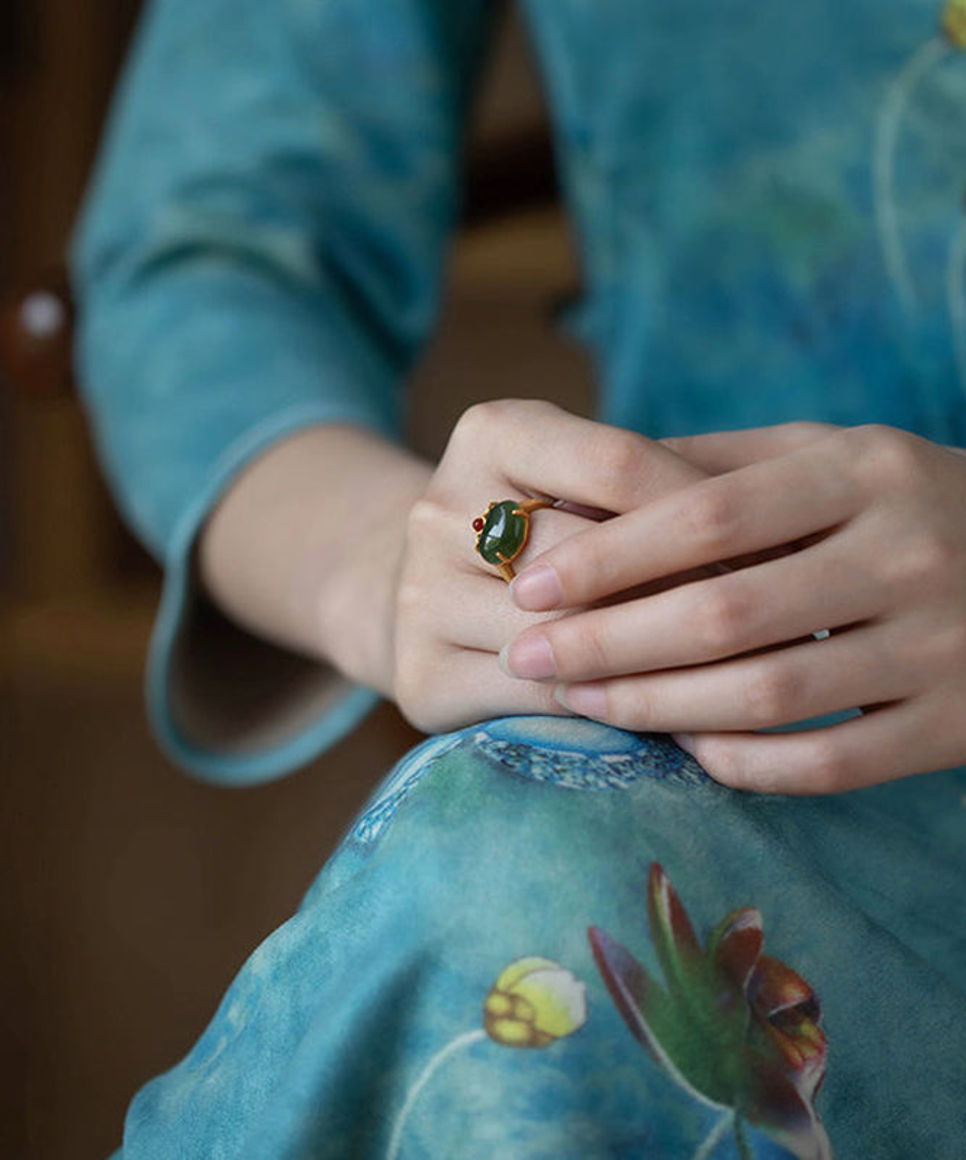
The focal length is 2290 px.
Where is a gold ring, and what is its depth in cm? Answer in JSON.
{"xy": [505, 531], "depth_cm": 47.6}
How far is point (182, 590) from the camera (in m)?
0.66
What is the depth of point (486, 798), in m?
0.44
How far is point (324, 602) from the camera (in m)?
0.61
